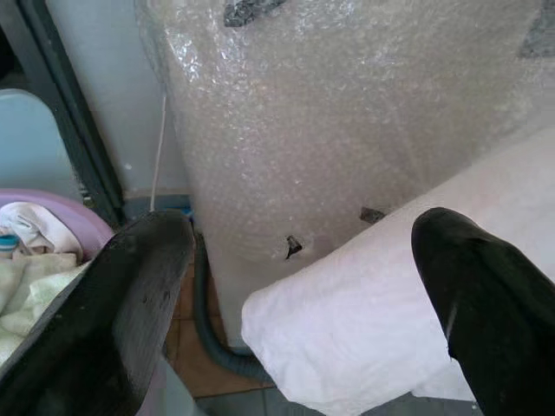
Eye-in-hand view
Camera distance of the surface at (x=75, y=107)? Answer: 86cm
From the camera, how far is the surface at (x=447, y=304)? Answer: 8cm
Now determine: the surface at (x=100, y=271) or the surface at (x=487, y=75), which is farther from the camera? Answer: the surface at (x=487, y=75)
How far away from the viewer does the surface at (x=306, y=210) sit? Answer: 39cm
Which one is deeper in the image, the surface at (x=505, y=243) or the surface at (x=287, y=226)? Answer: the surface at (x=287, y=226)
